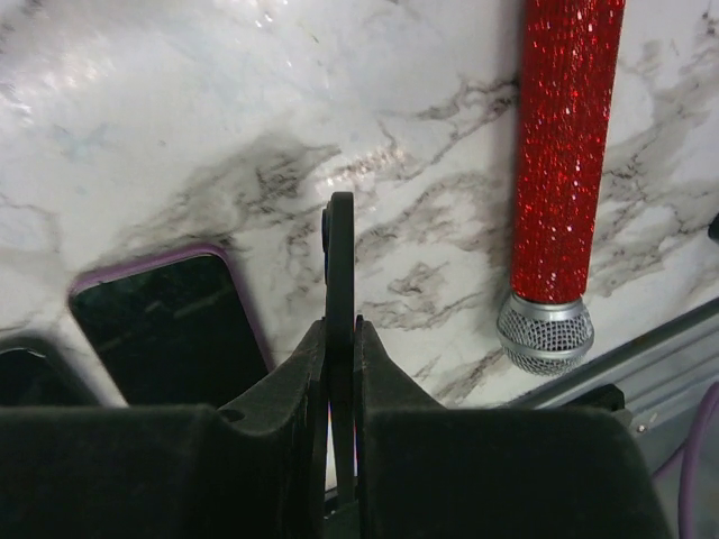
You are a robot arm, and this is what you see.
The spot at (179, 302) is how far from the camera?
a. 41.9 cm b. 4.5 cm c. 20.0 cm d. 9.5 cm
c.
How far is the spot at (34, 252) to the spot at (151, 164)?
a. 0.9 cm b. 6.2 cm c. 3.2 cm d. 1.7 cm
b.
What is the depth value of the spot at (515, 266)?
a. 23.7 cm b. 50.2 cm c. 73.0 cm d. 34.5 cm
a.
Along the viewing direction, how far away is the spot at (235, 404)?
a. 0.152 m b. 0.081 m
b.
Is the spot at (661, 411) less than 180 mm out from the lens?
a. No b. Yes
a.
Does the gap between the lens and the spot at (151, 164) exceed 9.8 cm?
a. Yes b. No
a.
